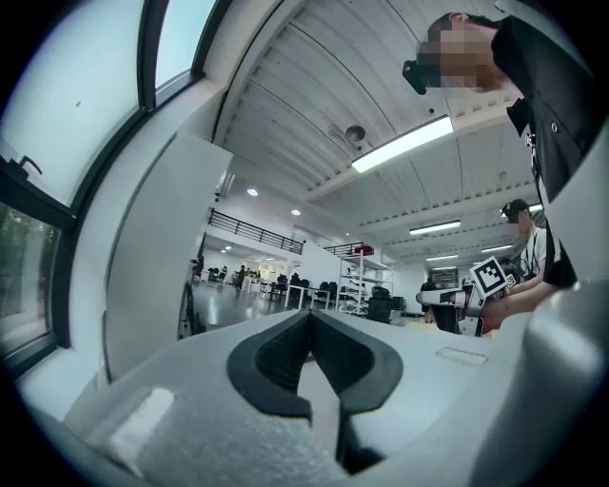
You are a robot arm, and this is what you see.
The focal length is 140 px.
1. How much distance separates the camera from point (381,204)?
A. 279cm B. 151cm C. 512cm
A. 279cm
2. Need to know the nearer one: point (261,174) or point (194,158).
A. point (261,174) B. point (194,158)
B. point (194,158)
3. Along the viewing direction, how far away is point (304,166)?
A. 222cm B. 144cm
A. 222cm
4. Tell me the distance between the camera and point (432,227).
A. 259cm B. 486cm C. 1714cm D. 913cm
A. 259cm
5. which one is more distant point (361,233) or point (273,192)
A. point (361,233) B. point (273,192)
A. point (361,233)
6. how far apart point (361,233) and point (381,204)
A. 130cm B. 70cm C. 20cm D. 37cm
A. 130cm
